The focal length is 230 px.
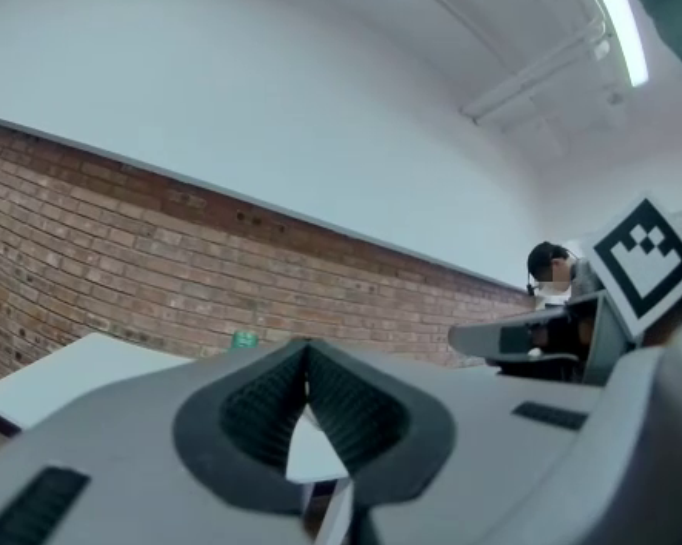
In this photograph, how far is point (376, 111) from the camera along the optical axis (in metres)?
1.12

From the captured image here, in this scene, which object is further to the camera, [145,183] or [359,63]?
[359,63]

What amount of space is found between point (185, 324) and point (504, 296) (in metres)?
2.42

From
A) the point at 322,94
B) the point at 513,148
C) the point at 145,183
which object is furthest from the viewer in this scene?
the point at 513,148

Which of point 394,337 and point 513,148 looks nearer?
point 394,337

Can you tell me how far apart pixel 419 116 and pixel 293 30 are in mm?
966

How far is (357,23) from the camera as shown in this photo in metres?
1.08

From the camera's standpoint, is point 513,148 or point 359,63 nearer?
point 359,63

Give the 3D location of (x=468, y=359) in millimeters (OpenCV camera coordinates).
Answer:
(973, 683, 1704)

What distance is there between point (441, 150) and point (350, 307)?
1187mm

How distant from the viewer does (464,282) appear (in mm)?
1658

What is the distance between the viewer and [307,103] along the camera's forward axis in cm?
90.6

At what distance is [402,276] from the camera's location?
53.36 inches

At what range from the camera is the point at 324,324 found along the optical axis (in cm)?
111.2

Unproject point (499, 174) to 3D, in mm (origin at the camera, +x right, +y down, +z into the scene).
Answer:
(1473, -818, 1820)

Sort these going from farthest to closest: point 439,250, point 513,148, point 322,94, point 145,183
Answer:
point 513,148
point 439,250
point 322,94
point 145,183

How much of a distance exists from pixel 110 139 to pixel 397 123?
4.759ft

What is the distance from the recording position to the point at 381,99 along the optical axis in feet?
3.74

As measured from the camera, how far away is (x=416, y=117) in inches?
50.58

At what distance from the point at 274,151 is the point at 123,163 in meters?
0.67

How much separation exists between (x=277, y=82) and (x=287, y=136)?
1.011ft

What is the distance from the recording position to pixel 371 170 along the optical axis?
1.08 meters

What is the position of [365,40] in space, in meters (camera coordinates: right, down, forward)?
(0.229, -1.540, 1.104)
